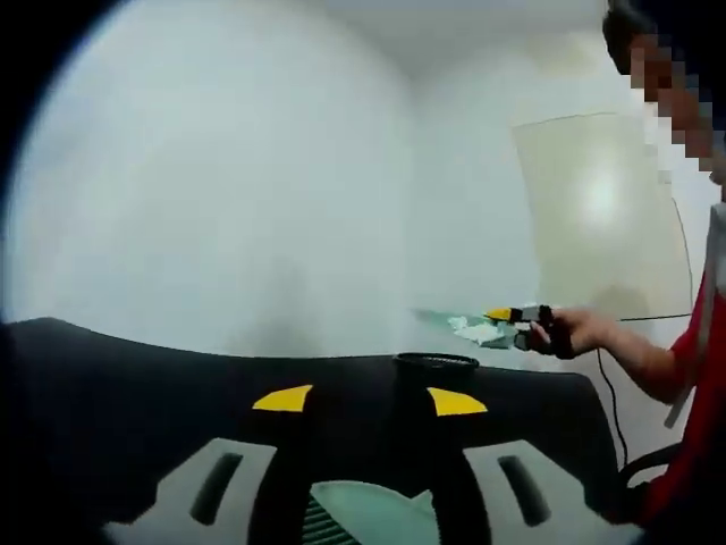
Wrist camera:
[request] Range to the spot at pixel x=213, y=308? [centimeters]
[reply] 48.9 centimeters.
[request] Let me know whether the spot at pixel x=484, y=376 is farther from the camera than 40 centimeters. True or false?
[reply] True.
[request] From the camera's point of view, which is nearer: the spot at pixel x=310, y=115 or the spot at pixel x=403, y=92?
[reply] The spot at pixel x=310, y=115.
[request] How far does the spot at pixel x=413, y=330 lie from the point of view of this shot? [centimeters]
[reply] 91.7 centimeters.
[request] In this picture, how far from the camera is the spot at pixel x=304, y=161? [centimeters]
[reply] 66.1 centimeters.
